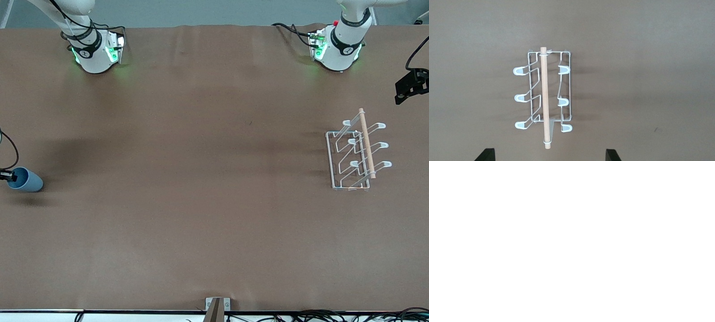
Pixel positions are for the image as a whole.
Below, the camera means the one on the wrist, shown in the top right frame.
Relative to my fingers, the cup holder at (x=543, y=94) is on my left.
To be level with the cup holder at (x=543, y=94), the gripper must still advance 27.8 cm.
